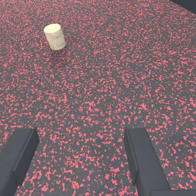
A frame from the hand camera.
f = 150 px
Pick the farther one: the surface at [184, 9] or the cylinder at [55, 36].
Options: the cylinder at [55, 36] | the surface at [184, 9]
the surface at [184, 9]
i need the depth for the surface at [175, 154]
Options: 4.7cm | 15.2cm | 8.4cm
15.2cm
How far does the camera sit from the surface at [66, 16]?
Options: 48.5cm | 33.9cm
33.9cm
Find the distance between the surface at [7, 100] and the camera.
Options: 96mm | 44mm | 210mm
210mm
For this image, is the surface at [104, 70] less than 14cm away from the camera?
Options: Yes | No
No
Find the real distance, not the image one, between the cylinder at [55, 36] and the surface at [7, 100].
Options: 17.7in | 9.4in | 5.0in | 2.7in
5.0in
